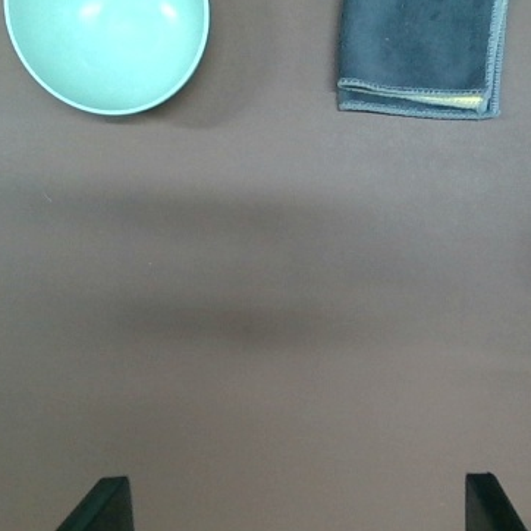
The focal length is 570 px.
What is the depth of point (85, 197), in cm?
45.1
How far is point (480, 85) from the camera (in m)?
0.42
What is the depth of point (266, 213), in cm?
45.4
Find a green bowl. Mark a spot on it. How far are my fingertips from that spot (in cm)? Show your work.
Where the fingertips would meet: pixel (300, 483), depth ≈ 16.4 cm
Green bowl: pixel (107, 11), depth ≈ 41.4 cm
Ahead = object depth - fingertip depth = 41.4 - 16.4 = 25.0 cm
Right of the fingertips ≈ -15.8 cm
Down from the fingertips ≈ -25.5 cm
Straight-line distance = sqrt(ahead^2 + right^2 + down^2) = sqrt(25.0^2 + (-15.8)^2 + (-25.5)^2) = 39.0 cm
